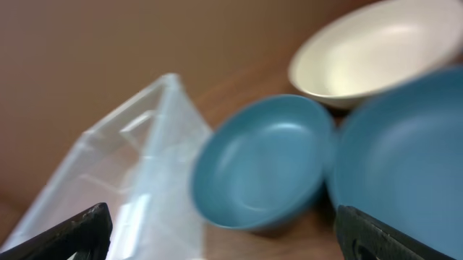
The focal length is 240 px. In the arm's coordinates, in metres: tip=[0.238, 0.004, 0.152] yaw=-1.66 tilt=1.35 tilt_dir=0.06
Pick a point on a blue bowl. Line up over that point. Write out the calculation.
Blue bowl: at (405, 166)
Where the gripper would land: below the picture
Gap right in the picture ≈ 0.096 m
Gap up in the picture ≈ 0.103 m
Picture right, in the arm's axes = (cos(yaw), sin(yaw)) = (cos(-1.66), sin(-1.66)) = (-0.089, -0.996)
Picture up, in the arm's axes = (-sin(yaw), cos(yaw)) = (0.996, -0.089)
Move = gap right · picture right + gap up · picture up = 0.096 · (-0.089, -0.996) + 0.103 · (0.996, -0.089) = (0.094, -0.105) m
Goal = tip + move = (0.238, 0.004) + (0.094, -0.105) = (0.332, -0.101) m
Distance to move = √(0.094² + (-0.105)²) = 0.141 m
Lined up before moving (within 0.02 m)? 0.141 ≥ 0.02, so no
